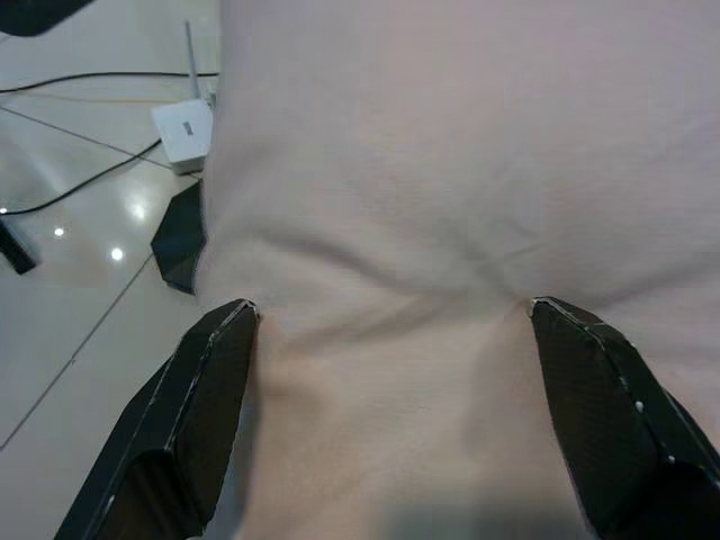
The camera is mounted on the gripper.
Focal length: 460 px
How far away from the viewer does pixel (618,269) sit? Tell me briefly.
The scene depth at pixel (618,269) is 10.1 cm.
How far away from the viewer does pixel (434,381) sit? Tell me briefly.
The scene depth at pixel (434,381) is 10.9 cm.
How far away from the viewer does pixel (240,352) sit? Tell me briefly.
The scene depth at pixel (240,352) is 9.8 cm.
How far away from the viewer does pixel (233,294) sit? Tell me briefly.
The scene depth at pixel (233,294) is 12.1 cm.
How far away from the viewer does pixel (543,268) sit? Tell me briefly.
The scene depth at pixel (543,268) is 10.7 cm.
